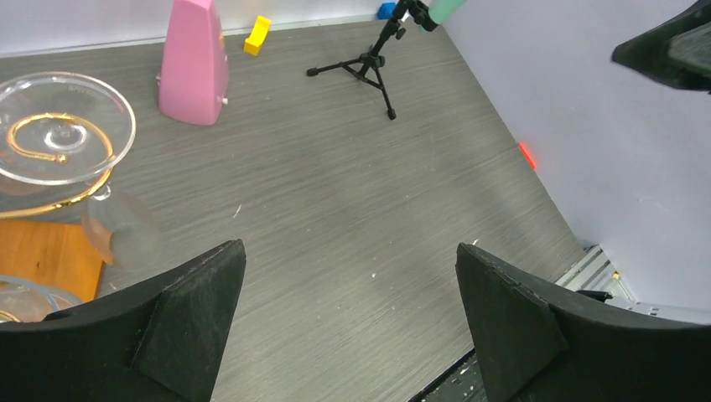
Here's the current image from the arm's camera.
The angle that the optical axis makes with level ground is 58°.
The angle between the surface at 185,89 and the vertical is 13°.
